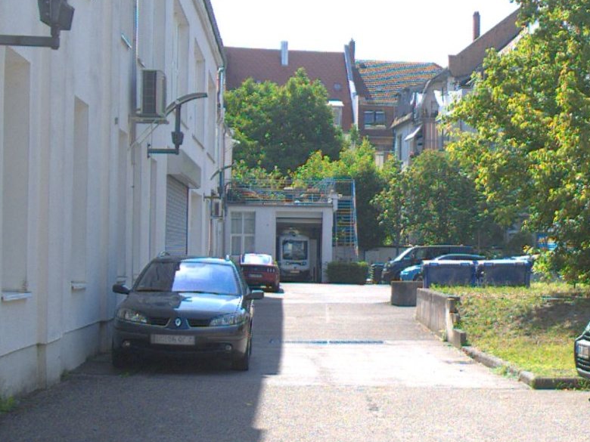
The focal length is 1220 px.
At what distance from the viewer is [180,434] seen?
10043mm

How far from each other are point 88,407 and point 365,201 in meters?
64.2

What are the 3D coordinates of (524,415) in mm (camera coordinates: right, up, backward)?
(2214, -1786, -11641)

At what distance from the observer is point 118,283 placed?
1856cm

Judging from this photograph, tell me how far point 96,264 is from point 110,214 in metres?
0.91

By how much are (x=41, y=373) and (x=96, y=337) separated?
3.94m

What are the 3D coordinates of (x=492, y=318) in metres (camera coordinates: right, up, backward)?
(3.51, -1.66, -21.50)

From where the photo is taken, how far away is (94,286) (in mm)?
16948

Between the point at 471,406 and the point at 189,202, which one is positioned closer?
the point at 471,406

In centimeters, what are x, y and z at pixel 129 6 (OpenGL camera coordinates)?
(-273, 340, -2062)

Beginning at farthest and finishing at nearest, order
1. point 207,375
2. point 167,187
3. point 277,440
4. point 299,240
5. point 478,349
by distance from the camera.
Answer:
point 299,240
point 167,187
point 478,349
point 207,375
point 277,440

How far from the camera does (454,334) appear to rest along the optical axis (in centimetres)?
2174

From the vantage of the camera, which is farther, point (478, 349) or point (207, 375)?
point (478, 349)

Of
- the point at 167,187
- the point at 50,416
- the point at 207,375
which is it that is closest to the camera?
the point at 50,416

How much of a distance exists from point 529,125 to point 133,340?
9.93m

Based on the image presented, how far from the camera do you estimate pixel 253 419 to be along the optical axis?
11.0m

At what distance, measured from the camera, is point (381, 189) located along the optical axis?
249ft

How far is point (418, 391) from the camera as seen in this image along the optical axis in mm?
13660

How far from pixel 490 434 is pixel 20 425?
3962mm

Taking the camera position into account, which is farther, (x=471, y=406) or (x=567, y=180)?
(x=567, y=180)

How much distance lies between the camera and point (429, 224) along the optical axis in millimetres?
72256

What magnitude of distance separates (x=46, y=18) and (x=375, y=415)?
179 inches

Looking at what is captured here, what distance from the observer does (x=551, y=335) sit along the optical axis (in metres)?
19.9
